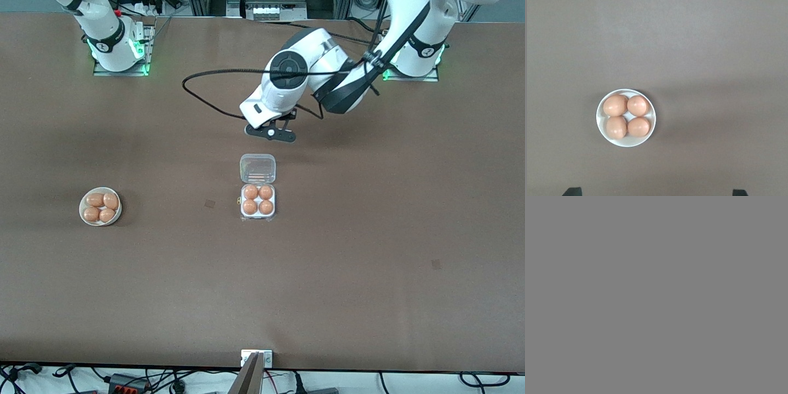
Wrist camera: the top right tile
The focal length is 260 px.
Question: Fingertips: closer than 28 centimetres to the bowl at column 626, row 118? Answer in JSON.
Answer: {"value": false}

